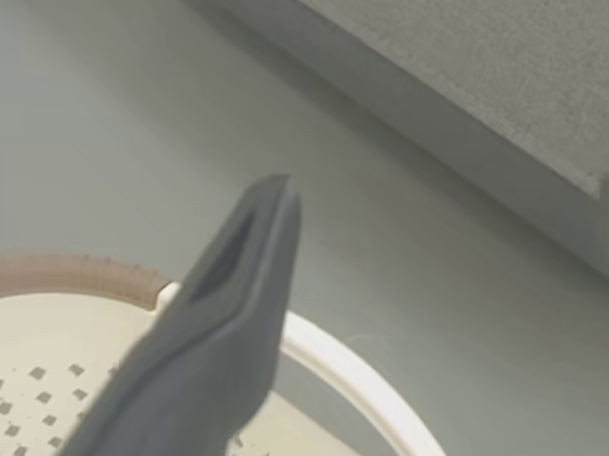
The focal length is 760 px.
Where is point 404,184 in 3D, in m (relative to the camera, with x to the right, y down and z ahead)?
(0.063, -0.026, 0.479)

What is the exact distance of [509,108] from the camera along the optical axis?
349 mm

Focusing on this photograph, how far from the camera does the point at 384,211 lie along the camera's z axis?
465 millimetres

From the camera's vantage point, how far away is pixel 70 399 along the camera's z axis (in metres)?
0.282

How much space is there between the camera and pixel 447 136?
0.411 metres

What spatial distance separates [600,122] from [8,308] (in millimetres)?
234

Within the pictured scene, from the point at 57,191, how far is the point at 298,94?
0.158m

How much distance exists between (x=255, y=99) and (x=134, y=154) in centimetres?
8.4

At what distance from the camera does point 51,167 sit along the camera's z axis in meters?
0.462

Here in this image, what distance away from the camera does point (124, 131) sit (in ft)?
1.580

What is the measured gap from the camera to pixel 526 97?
1.106 ft

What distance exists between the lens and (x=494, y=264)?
1.481 feet

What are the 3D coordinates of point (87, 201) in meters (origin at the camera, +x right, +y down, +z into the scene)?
(-0.116, -0.017, 0.451)

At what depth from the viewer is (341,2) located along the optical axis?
1.275ft

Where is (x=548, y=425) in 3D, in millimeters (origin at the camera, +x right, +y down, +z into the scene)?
(126, 103, 398)
